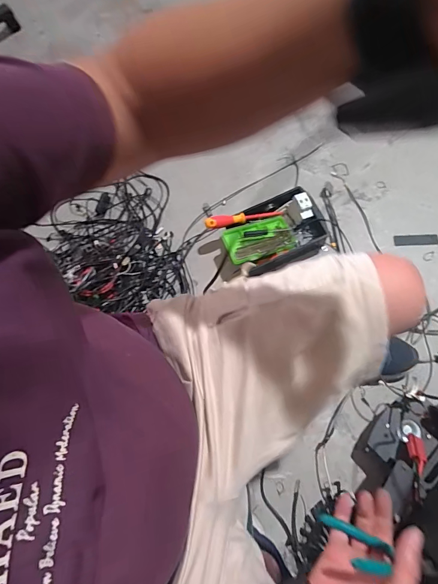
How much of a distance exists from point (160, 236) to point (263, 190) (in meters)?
0.337

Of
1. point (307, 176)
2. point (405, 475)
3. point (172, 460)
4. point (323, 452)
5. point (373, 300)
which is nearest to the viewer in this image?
point (172, 460)

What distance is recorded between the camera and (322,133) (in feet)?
3.565

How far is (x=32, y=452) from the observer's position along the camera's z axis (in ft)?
0.815

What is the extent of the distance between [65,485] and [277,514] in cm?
66.9

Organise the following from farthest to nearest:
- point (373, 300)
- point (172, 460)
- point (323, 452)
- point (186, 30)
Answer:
point (323, 452) → point (373, 300) → point (172, 460) → point (186, 30)

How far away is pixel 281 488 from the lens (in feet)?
2.619

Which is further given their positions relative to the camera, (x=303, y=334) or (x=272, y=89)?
(x=303, y=334)

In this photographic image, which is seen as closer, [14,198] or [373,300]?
[14,198]

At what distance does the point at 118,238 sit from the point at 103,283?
17.9cm

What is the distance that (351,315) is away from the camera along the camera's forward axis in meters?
0.388

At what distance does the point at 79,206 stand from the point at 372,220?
0.890m

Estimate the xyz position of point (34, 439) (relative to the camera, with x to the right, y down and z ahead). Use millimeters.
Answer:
(-114, 92, 249)

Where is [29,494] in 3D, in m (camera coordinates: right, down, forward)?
(-0.113, 0.124, 0.245)

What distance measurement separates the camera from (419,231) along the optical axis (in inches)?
35.76

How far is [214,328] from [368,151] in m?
0.905

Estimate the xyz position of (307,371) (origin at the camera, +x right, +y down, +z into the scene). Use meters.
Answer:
(0.109, 0.094, 0.414)

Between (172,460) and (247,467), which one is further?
(247,467)

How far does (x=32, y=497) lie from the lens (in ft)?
0.806

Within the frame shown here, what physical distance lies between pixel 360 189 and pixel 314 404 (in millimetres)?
773

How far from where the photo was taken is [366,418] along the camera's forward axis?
0.799m

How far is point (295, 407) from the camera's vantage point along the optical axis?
0.423 metres

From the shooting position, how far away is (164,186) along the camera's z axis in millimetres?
1122
